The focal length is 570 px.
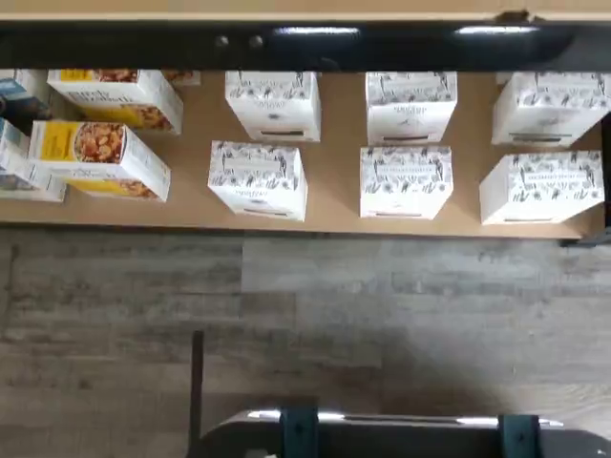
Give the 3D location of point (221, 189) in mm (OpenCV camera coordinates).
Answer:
(-127, -69, 794)

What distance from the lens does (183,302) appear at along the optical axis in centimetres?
101.5

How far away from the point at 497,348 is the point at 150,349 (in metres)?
0.593

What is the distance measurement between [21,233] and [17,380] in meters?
0.262

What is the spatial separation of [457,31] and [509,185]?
0.469 meters

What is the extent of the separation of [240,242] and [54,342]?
0.368 m

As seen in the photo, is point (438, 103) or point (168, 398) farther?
point (168, 398)

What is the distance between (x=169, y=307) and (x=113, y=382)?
15.8 cm

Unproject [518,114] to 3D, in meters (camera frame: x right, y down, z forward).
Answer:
(0.285, -0.174, 0.804)

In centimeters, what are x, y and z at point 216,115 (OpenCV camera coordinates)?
(-16.8, -21.3, 99.5)

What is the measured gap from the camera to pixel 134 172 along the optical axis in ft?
2.695

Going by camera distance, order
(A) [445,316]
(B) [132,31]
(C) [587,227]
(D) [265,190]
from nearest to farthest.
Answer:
1. (B) [132,31]
2. (D) [265,190]
3. (C) [587,227]
4. (A) [445,316]

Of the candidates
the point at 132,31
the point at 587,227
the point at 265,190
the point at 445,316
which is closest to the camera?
the point at 132,31

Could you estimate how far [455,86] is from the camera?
79.0cm

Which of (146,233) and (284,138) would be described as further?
(146,233)

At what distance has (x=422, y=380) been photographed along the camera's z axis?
965mm

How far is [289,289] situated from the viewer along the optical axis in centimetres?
100.6

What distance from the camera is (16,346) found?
3.363 ft

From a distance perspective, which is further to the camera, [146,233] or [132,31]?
[146,233]

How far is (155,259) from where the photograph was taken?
3.388 feet

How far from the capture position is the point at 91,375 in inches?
39.65

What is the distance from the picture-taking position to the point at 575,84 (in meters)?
0.767

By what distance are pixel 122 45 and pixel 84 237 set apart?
0.767 metres
